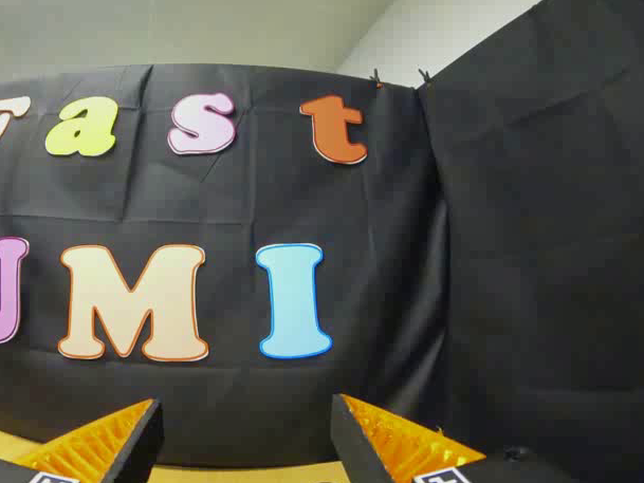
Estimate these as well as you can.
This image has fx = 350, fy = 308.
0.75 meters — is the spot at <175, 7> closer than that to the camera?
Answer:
nope
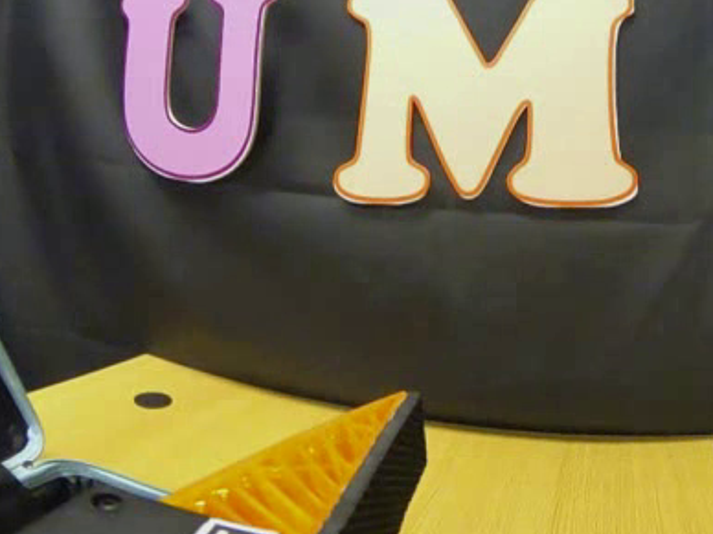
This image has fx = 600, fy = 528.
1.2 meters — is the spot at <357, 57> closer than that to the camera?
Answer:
yep
